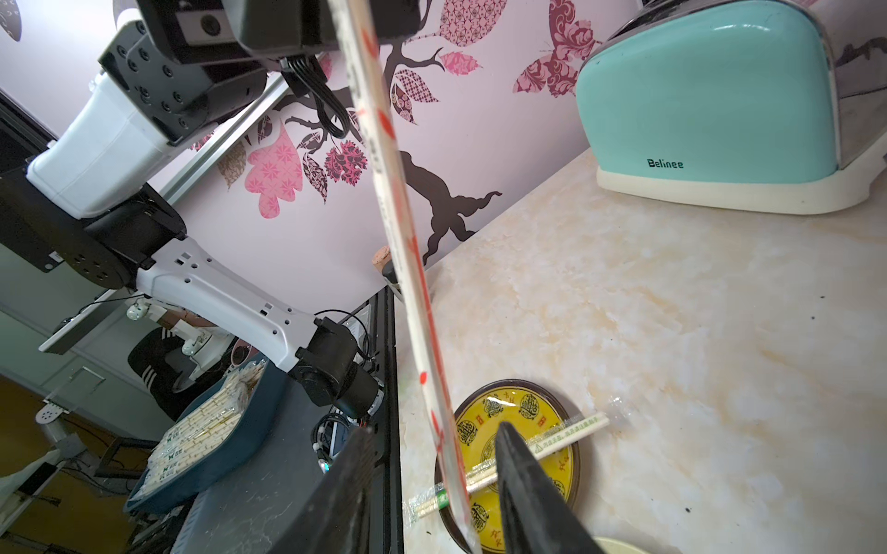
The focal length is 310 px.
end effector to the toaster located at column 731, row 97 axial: 0.24 m.
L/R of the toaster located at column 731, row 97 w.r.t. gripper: Right.
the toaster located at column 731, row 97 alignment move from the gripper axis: Right 0.26 m and up 0.09 m.
